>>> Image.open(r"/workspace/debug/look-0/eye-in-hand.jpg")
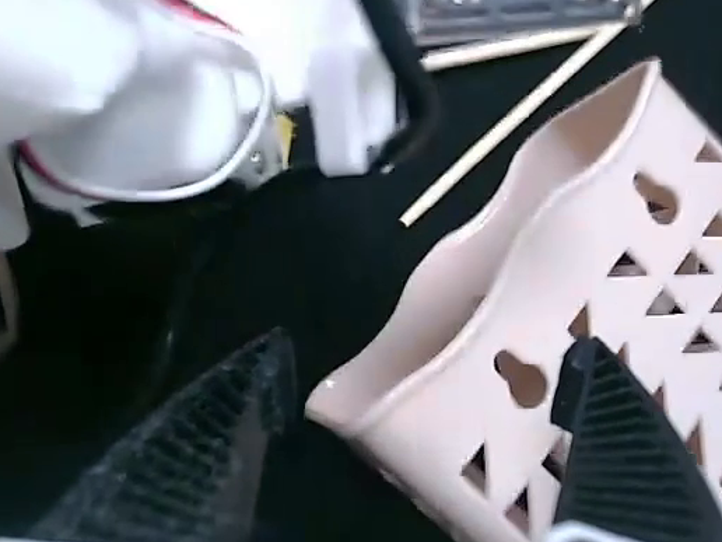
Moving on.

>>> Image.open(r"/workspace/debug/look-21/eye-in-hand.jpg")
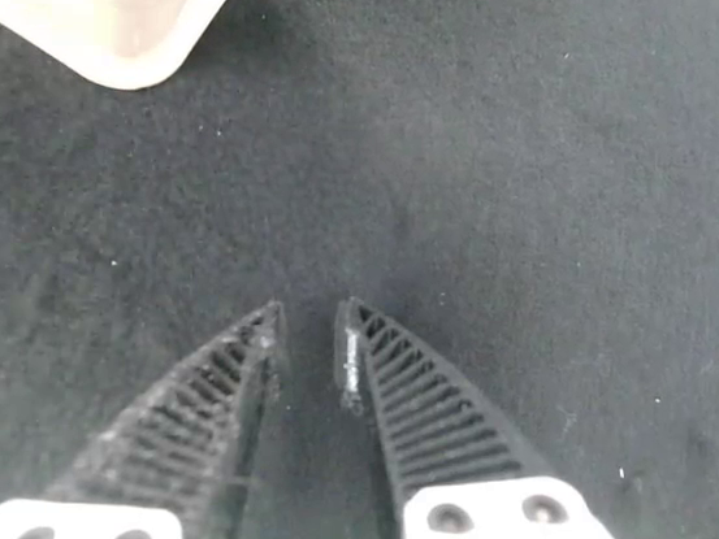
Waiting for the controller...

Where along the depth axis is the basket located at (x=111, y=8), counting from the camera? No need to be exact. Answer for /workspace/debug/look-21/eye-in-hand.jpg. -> Depth: 16 cm.
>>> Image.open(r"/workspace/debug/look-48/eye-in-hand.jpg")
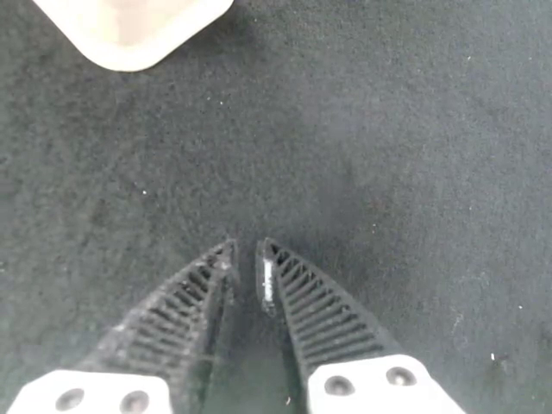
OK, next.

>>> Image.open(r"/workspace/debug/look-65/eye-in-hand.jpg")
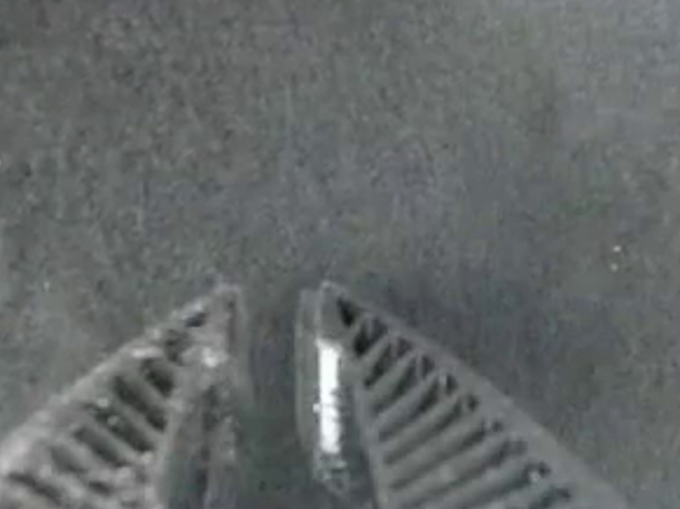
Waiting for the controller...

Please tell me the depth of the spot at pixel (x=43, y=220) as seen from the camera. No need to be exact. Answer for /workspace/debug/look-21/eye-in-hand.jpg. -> Around 15 cm.
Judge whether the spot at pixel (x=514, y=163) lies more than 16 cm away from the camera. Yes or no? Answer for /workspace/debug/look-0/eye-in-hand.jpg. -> yes
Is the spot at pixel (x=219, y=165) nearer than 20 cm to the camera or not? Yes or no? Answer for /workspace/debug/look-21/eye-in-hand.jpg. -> yes
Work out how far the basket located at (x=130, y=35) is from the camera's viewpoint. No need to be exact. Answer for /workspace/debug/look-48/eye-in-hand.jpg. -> Roughly 15 cm from the viewpoint.
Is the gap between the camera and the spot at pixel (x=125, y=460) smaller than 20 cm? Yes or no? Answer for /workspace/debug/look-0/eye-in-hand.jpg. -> yes
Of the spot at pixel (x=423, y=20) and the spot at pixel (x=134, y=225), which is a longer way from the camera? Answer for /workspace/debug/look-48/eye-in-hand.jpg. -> It would be the spot at pixel (x=423, y=20).
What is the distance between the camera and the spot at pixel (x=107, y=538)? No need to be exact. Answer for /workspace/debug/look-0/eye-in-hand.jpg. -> 8 cm or so.
